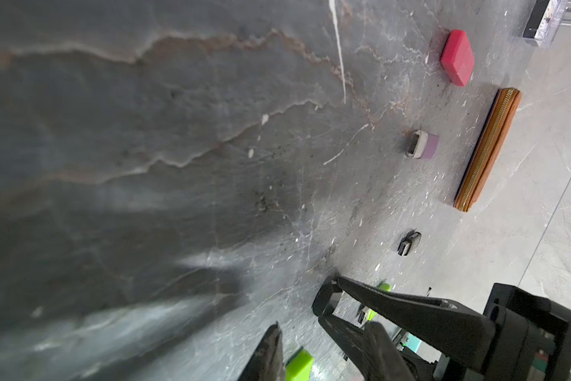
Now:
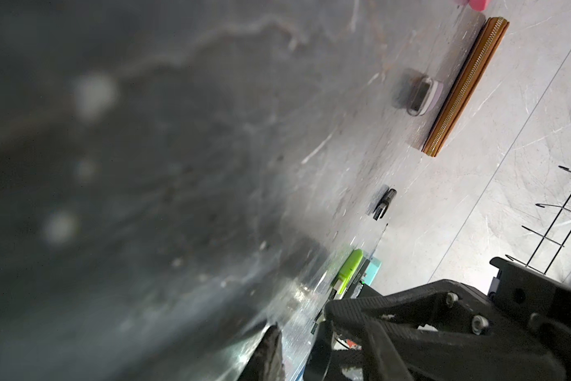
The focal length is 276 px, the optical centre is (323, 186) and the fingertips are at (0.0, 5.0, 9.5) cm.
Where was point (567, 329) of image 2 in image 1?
[508, 310]
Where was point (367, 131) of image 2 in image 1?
[368, 160]
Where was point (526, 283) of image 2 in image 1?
[500, 292]
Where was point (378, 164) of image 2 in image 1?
[388, 194]
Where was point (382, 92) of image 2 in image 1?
[375, 136]
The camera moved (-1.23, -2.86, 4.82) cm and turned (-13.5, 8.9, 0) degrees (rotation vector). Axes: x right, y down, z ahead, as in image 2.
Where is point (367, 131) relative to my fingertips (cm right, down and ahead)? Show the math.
Same point in image 1: (368, 160)
Lens distortion: small
Without the rotation = (368, 160) rotated by (13.5, -8.9, 0) degrees = (326, 92)
Parallax in x = 326 − 367 = -41 px
Pixels from centre = 326 − 323 = 3 px
Depth = (focal length × move right − pixels from centre × move ahead) / parallax = (276 × (-1.23) − 3 × 4.82) / (-41) = (-339.48 − 14.46) / (-41) = -353.94 / (-41) = 8.6 cm
Right of the camera = (x − centre x) × depth / focal length = (367 − 323) × 8.6 / 276 = 1.4 cm
Down from the camera = (y − centre y) × depth / focal length = (131 − 186) × 8.6 / 276 = -1.7 cm
Offset = (right, down, depth) − fingertips = (1.4, -1.7, 8.6) − (0.0, 5.0, 9.5) = (1.4, -6.7, -0.9) cm
Between the fingers? no
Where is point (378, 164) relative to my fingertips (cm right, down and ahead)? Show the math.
Same point in image 1: (388, 194)
Lens distortion: small, but non-square pixels can throw off triangulation
Estimated depth ≈ 13.5 cm
Right of the camera = (x − centre x) × depth / focal length = (378 − 323) × 13.5 / 276 = 2.7 cm
Down from the camera = (y − centre y) × depth / focal length = (164 − 186) × 13.5 / 276 = -1.1 cm
Offset = (right, down, depth) − fingertips = (2.7, -1.1, 13.5) − (0.0, 5.0, 9.5) = (2.7, -6.1, 4.0) cm
Between the fingers? no
